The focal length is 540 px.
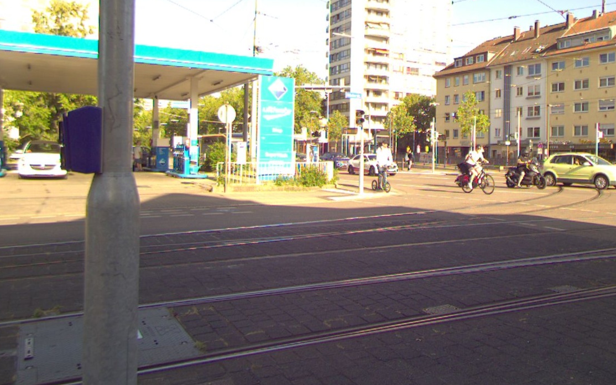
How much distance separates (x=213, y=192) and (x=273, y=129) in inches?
156

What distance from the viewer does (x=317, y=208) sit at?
1296 centimetres

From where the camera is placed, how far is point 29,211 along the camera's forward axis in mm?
13322

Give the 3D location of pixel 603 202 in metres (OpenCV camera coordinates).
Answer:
(7.95, 0.27, 14.14)

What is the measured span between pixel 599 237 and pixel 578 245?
0.95 metres

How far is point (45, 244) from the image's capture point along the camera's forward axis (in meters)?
7.75

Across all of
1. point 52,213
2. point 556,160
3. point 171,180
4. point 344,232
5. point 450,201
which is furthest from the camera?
point 556,160

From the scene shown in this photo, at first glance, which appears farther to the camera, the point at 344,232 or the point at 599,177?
the point at 599,177

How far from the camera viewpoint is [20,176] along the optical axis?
2105cm

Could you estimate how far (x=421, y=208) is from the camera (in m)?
12.6

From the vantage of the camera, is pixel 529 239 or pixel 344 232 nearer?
pixel 529 239

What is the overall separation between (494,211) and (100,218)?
842 cm

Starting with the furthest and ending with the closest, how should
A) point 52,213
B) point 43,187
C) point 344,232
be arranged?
1. point 43,187
2. point 52,213
3. point 344,232

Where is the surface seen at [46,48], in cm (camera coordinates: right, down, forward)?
(-946, -505, 2027)

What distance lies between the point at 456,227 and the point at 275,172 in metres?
10.4

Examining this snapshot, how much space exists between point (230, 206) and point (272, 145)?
6.41 meters

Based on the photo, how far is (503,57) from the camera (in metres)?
75.3

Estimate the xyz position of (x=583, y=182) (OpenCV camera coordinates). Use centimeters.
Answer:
(1195, -41, 2283)

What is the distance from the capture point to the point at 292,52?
32.9 m

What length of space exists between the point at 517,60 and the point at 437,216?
70.3 m

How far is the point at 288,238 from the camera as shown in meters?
8.25

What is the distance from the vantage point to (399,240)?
8152 millimetres
